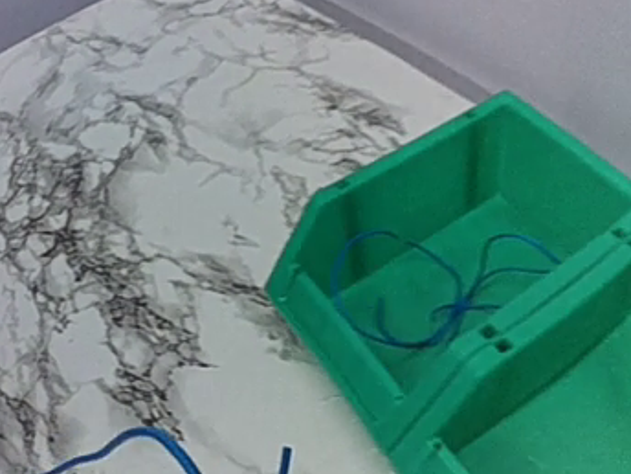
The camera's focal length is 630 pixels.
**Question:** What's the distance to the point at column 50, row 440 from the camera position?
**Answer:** 331 millimeters

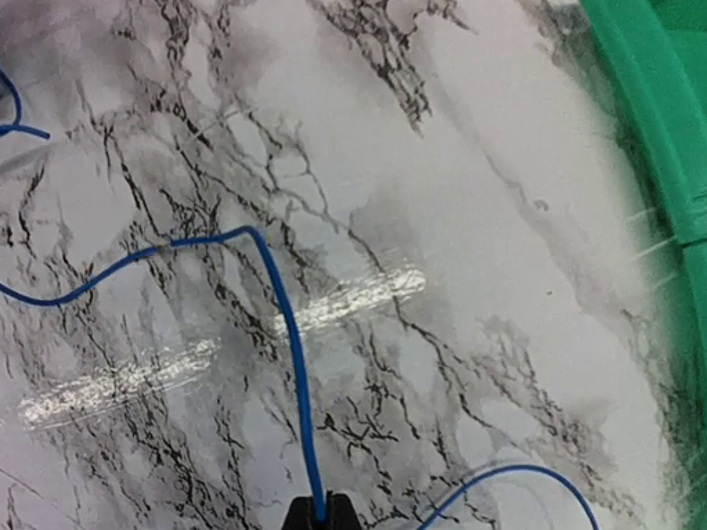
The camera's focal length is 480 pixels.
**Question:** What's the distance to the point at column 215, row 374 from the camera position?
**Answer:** 142 millimeters

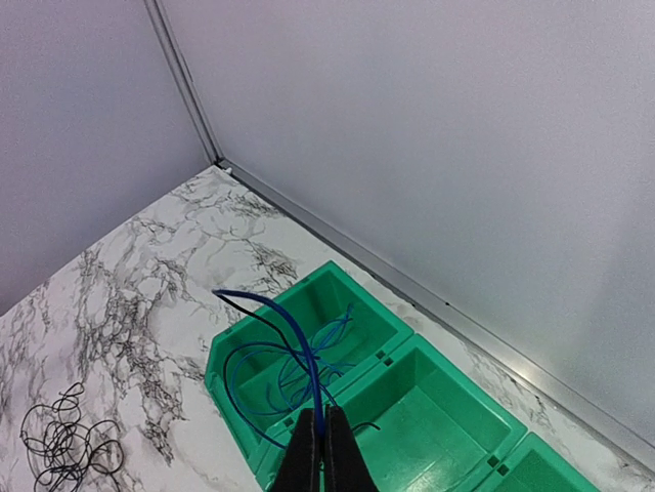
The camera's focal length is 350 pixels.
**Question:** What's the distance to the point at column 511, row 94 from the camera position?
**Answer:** 187 millimeters

